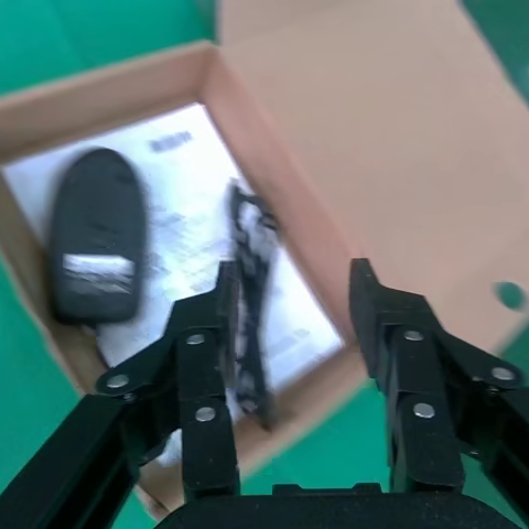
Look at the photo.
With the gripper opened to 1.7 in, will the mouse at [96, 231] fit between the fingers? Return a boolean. False
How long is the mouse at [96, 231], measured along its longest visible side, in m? 0.113 m.
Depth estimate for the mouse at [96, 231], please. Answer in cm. 28.4 cm.
